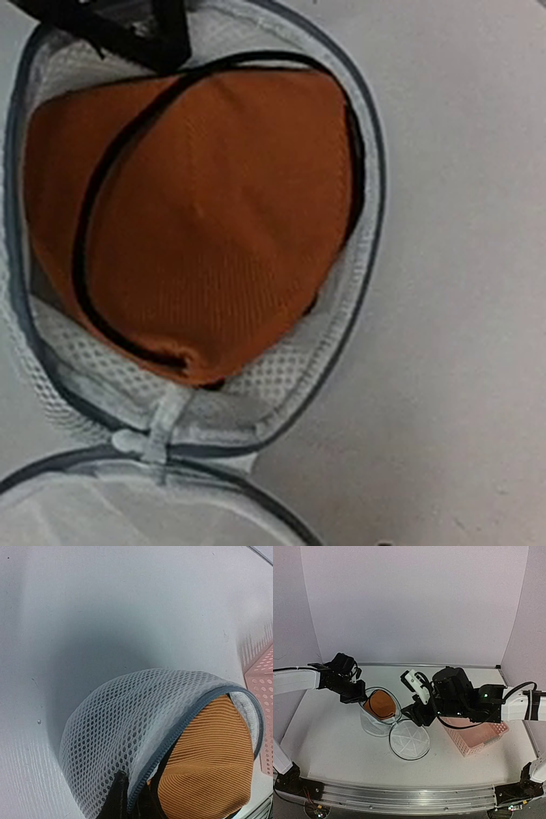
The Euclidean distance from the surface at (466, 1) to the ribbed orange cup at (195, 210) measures 15 inches.
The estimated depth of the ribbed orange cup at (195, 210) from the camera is 11 inches.
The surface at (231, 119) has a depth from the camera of 11 inches.
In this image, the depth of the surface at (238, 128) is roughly 11 inches.
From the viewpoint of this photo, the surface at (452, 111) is 19 inches away.
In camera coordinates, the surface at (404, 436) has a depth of 14 inches.
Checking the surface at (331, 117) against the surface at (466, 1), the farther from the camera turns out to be the surface at (466, 1).
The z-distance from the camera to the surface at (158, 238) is 11 inches.
